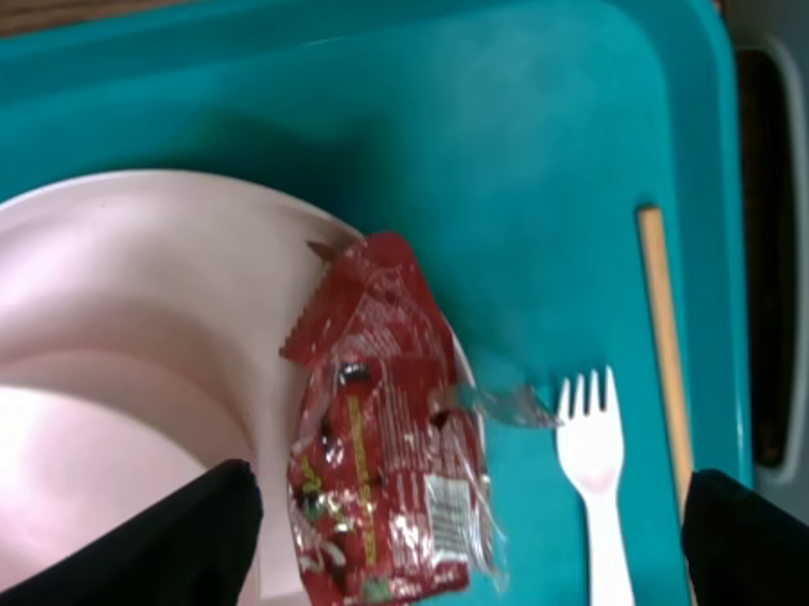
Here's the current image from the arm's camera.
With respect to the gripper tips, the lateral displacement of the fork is 4.4 cm to the right.
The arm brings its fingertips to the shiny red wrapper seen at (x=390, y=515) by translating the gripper 2.2 cm to the left, 5.6 cm down and 4.5 cm forward.
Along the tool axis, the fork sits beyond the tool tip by 9.9 cm.
